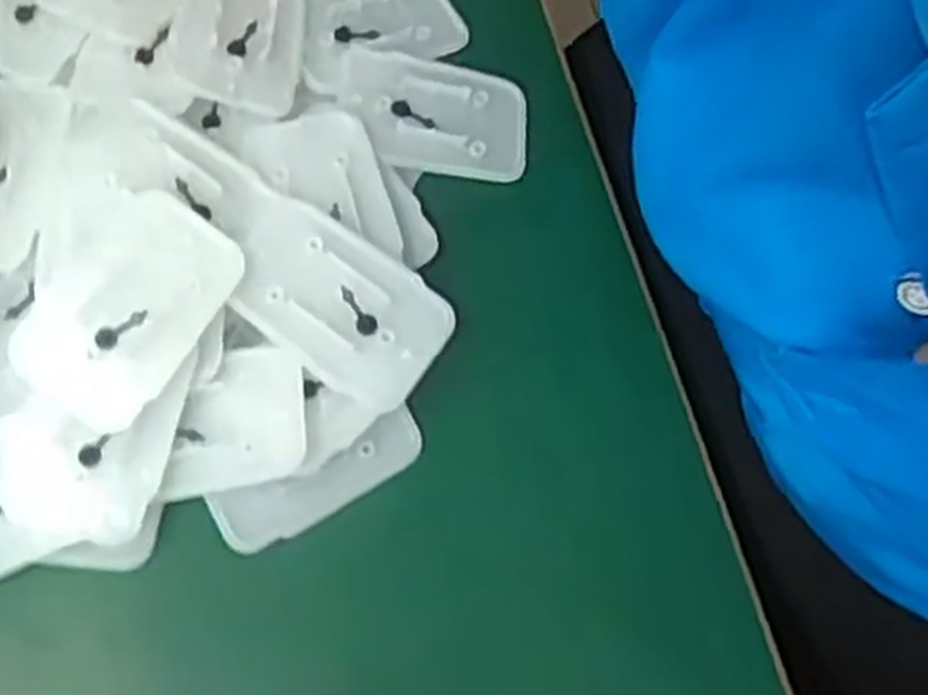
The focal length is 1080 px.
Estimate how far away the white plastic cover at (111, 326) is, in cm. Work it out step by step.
Endpoints: (194, 212), (50, 403)
Actual size ≈ 7.3 cm
Apparent size = √((194 − 50)² + (403 − 212)²) = 239 px
Distance = focal length × actual size / apparent size = 1080 × 7.3 / 239 = 33.0 cm
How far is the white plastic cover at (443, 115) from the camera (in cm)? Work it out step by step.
Endpoints: (336, 96), (527, 131)
Actual size ≈ 6.8 cm
Apparent size = √((527 − 336)² + (131 − 96)²) = 194 px
Distance = focal length × actual size / apparent size = 1080 × 6.8 / 194 = 37.9 cm
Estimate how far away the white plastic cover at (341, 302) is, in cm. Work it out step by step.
Endpoints: (241, 243), (432, 365)
Actual size ≈ 7.1 cm
Apparent size = √((432 − 241)² + (365 − 243)²) = 227 px
Distance = focal length × actual size / apparent size = 1080 × 7.1 / 227 = 33.8 cm
